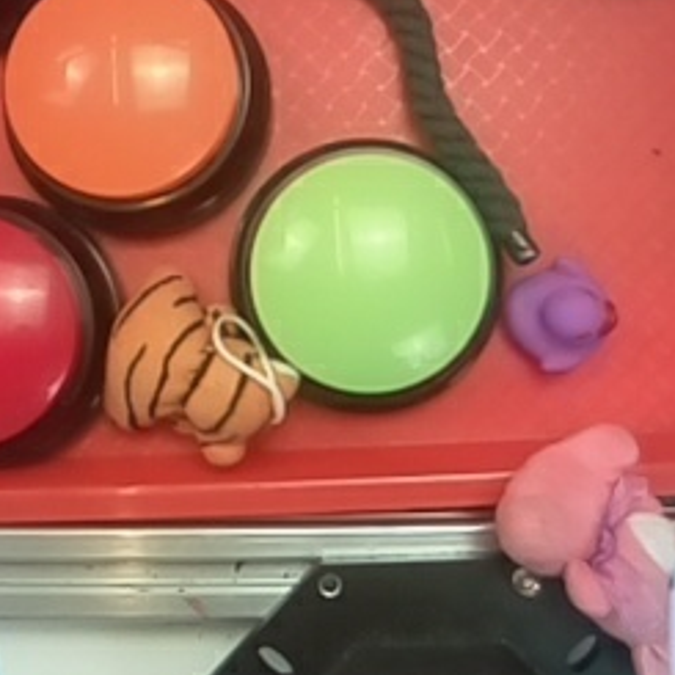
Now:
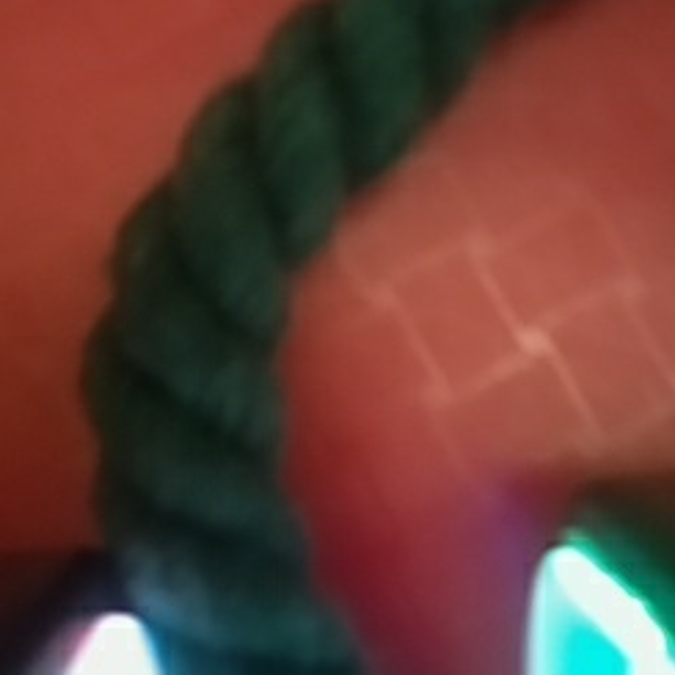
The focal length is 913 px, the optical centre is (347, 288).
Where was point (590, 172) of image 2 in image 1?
out of view
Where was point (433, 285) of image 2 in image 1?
out of view
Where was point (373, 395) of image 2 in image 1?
out of view
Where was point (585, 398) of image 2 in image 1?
out of view
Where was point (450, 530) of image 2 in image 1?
out of view
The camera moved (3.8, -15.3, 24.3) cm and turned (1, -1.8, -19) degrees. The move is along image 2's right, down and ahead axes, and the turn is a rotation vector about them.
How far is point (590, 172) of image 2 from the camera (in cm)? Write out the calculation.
In image 1: out of view, so can't triangulate
Depth ~ 6.8 cm
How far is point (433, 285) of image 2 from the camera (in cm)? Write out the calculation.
In image 1: out of view, so can't triangulate
Depth ~ 6.7 cm
